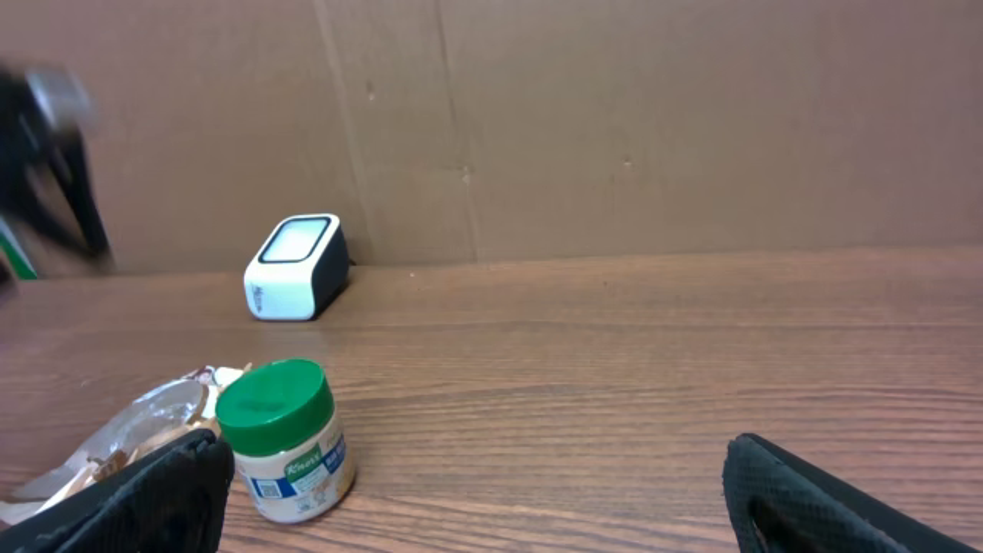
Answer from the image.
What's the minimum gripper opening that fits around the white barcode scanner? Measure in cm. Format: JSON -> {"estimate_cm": 11.5}
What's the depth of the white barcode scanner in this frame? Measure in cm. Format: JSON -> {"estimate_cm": 55.5}
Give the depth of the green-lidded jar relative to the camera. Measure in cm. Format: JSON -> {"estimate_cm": 28.9}
